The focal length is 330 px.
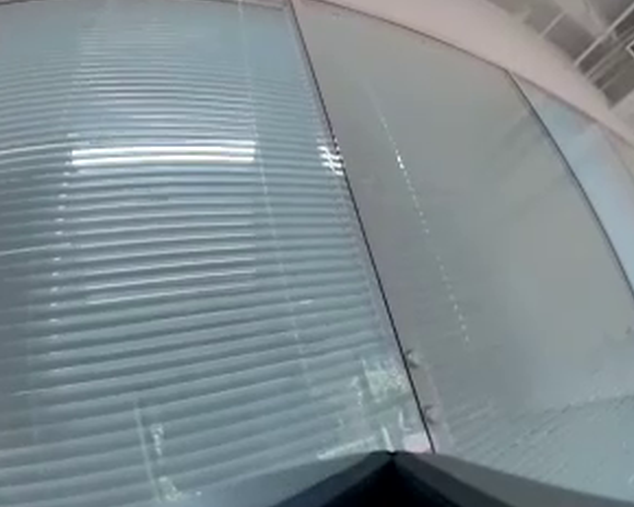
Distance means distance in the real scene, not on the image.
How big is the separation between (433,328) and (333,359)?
0.160 m

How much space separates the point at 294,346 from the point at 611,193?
128.6cm

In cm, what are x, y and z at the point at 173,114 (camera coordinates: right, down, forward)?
(-21.8, -20.8, 48.7)

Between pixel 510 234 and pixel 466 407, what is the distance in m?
0.373

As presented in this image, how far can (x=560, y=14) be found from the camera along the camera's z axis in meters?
1.558

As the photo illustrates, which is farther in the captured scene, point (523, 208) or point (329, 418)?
point (523, 208)

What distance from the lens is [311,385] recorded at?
36.0 centimetres

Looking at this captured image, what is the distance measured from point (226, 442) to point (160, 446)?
65 mm

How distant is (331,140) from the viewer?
55.5 centimetres

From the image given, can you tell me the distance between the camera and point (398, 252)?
0.487 m

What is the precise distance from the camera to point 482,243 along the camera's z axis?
55.1 cm

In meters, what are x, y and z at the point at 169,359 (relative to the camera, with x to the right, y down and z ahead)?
(-0.158, 0.106, 0.334)

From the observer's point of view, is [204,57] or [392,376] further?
[204,57]

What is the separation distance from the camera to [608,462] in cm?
39.3

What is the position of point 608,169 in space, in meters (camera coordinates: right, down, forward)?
(1.186, -0.403, 1.040)

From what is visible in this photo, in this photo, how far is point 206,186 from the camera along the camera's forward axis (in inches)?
17.56

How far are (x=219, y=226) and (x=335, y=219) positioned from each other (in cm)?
16.0

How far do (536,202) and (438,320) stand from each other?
482 mm

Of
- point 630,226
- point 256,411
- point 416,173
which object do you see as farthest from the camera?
point 630,226

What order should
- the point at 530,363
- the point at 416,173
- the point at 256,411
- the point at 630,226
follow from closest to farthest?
the point at 256,411 → the point at 530,363 → the point at 416,173 → the point at 630,226

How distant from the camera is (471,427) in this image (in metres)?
0.381

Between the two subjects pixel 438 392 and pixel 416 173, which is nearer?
pixel 438 392

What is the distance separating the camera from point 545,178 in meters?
0.762
